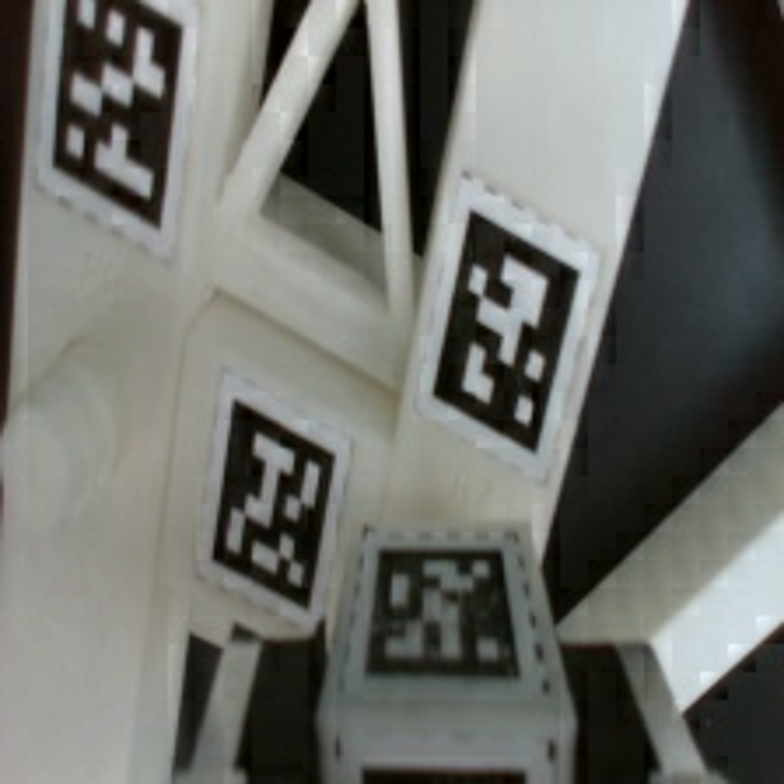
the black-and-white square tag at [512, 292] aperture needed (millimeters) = 27
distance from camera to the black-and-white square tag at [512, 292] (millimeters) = 102
